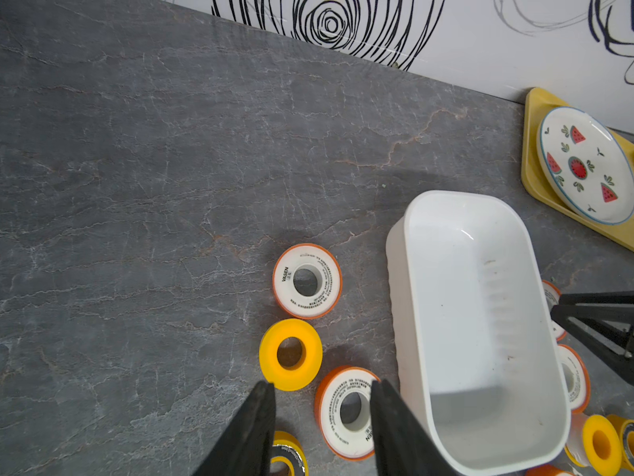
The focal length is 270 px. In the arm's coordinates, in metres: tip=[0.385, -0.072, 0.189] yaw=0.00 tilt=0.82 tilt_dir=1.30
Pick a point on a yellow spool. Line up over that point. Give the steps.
Yellow spool: pixel (290, 354)
Spot straight below the gripper: (274, 357)
Offset right in the picture: about 0.018 m
Offset up in the picture: about 0.000 m
Picture right, in the arm's axes = (cos(yaw), sin(yaw)) = (cos(0.00), sin(0.00)) = (1.000, 0.000)
Picture up, in the arm's axes = (-sin(yaw), cos(yaw)) = (0.000, 1.000)
Move = offset right * picture right + offset up * picture up = 0.018 * (1.000, 0.000) + 0.000 * (0.000, 1.000) = (0.018, 0.000) m
Target = tip + move = (0.385, -0.072) + (0.018, 0.000) = (0.403, -0.072) m
Distance to move = sqrt(0.018^2 + 0.000^2) = 0.018 m
Lined up before the move (within 0.02 m)? 0.018 < 0.02, so yes
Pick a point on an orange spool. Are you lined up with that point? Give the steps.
Orange spool: pixel (348, 412)
Spot straight below the gripper: (274, 357)
Offset right in the picture: about 0.079 m
Offset up in the picture: about -0.053 m
Picture right, in the arm's axes = (cos(yaw), sin(yaw)) = (cos(0.00), sin(0.00)) = (1.000, 0.000)
Picture up, in the arm's axes = (-sin(yaw), cos(yaw)) = (0.000, 1.000)
Move = offset right * picture right + offset up * picture up = 0.079 * (1.000, 0.000) + (-0.053) * (0.000, 1.000) = (0.079, -0.053) m
Target = tip + move = (0.385, -0.072) + (0.079, -0.053) = (0.464, -0.125) m
Distance to move = sqrt(0.079^2 + (-0.053)^2) = 0.095 m
Lined up (within 0.02 m)? 0.095 >= 0.02, so no
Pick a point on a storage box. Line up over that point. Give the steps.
Storage box: pixel (479, 309)
Spot straight below the gripper: (274, 357)
Offset right in the picture: about 0.253 m
Offset up in the picture: about 0.043 m
Picture right, in the arm's axes = (cos(yaw), sin(yaw)) = (cos(0.00), sin(0.00)) = (1.000, 0.000)
Picture up, in the arm's axes = (-sin(yaw), cos(yaw)) = (0.000, 1.000)
Move = offset right * picture right + offset up * picture up = 0.253 * (1.000, 0.000) + 0.043 * (0.000, 1.000) = (0.253, 0.043) m
Target = tip + move = (0.385, -0.072) + (0.253, 0.043) = (0.638, -0.029) m
Distance to move = sqrt(0.253^2 + 0.043^2) = 0.257 m
Lined up before the move (within 0.02 m)? 0.257 >= 0.02, so no
